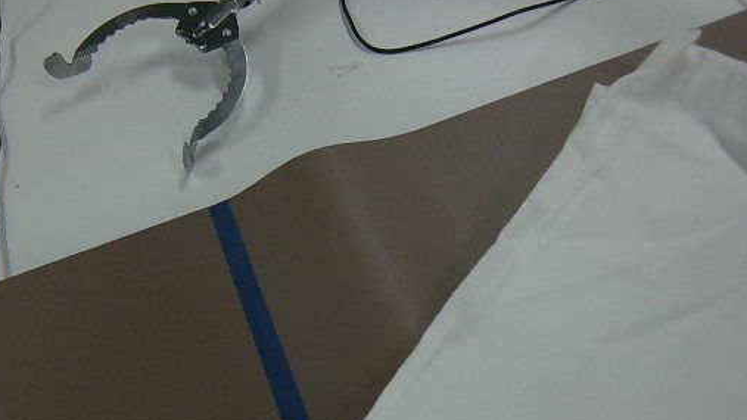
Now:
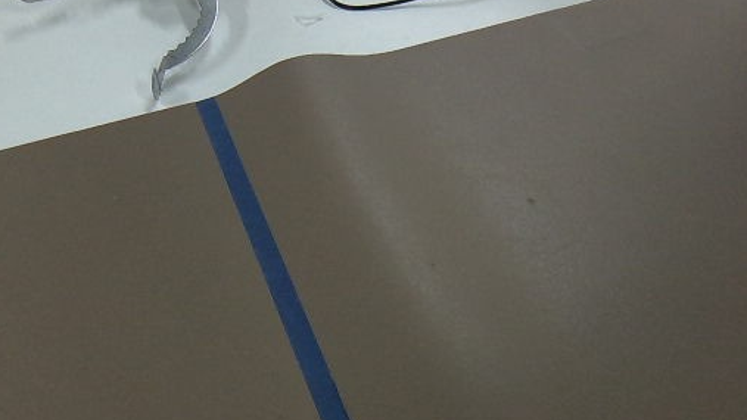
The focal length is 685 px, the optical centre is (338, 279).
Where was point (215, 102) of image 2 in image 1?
[229, 206]
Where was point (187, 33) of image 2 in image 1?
[219, 97]
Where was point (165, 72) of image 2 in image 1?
[197, 143]
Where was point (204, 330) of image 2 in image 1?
out of view
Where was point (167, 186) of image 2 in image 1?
[178, 309]
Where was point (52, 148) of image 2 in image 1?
[64, 270]
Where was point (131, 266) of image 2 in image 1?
[141, 405]
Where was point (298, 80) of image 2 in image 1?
[314, 175]
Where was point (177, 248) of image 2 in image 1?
[188, 383]
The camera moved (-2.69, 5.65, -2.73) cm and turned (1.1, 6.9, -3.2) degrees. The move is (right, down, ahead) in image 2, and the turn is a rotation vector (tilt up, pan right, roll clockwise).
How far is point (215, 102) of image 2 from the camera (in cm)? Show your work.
In image 1: (229, 206)
Lens distortion: small
Corrected for the turn = (229, 206) rotated by (-1.1, -6.9, 3.2) degrees = (147, 209)
Disparity in y = 209 − 102 = 107 px
Pixels from centre = 209 − 279 = -70 px
Depth = (focal length × move down − pixels from centre × move ahead) ÷ disparity = (685 × 5.65 − (-70) × (-2.73)) ÷ 107 = (3870.25 − 191.1) ÷ 107 = 3679.15 ÷ 107 = 34.4 cm
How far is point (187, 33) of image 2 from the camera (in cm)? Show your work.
In image 1: (219, 97)
Lens distortion: small
Corrected for the turn = (219, 97) rotated by (-1.1, -6.9, 3.2) degrees = (143, 97)
Disparity in y = 97 − 33 = 64 px
Pixels from centre = 97 − 279 = -182 px
Depth = (focal length × move down − pixels from centre × move ahead) ÷ disparity = (685 × 5.65 − (-182) × (-2.73)) ÷ 64 = (3870.25 − 496.86) ÷ 64 = 3373.39 ÷ 64 = 52.7 cm
